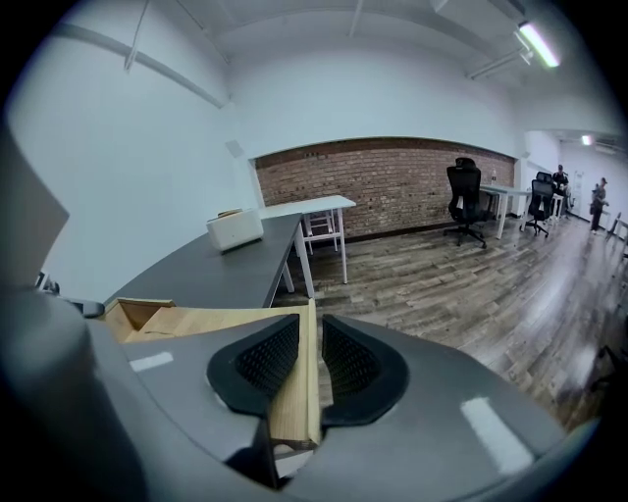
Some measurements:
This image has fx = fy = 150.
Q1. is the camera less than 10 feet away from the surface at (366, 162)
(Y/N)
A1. Y

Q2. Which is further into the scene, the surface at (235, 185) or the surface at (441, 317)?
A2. The surface at (235, 185)

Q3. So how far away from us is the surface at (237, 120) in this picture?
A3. 4.4 feet

